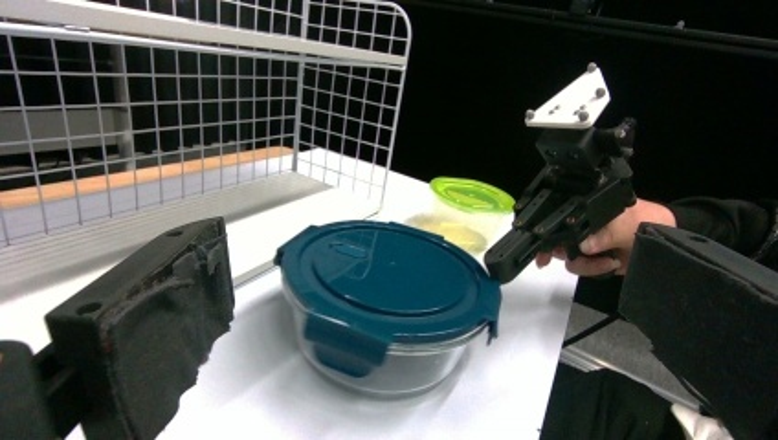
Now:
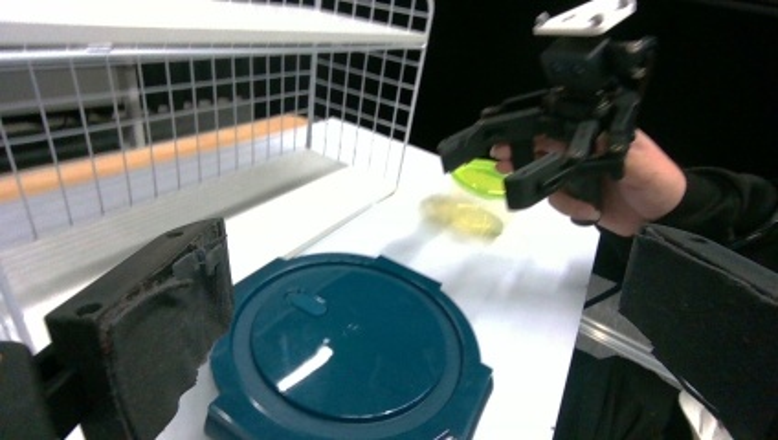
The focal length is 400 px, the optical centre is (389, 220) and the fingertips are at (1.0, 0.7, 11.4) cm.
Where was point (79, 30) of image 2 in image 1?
[58, 7]
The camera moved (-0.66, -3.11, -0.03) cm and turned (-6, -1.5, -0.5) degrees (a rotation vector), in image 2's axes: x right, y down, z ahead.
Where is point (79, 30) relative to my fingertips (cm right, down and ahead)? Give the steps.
Same point in image 1: (58, 7)
Lens distortion: small
With the camera's turn undone = (58, 7) rotated by (6, 1.5, 0.5) degrees = (57, -48)
Disparity in y = -48 - 30 = -78 px
Pixels from centre = -48 - 220 = -268 px
Depth = (focal length * move down - pixels from centre * move ahead) / disparity = (400 * (-3.11) - (-268) * (-0.03)) / (-78) = (-1244 - 8.04) / (-78) = -1252.04 / (-78) = 16.1 cm
Right of the camera = (x - centre x) * depth / focal length = (79 - 389) * 16.1 / 400 = -12.5 cm
Down from the camera = (y - centre y) * depth / focal length = (30 - 220) * 16.1 / 400 = -7.6 cm
Offset = (right, down, depth) - fingertips = (-12.5, -7.6, 16.1) - (1.0, 0.7, 11.4) = (-13.5, -8.3, 4.7) cm
Would closing now pinch that exact spot? no
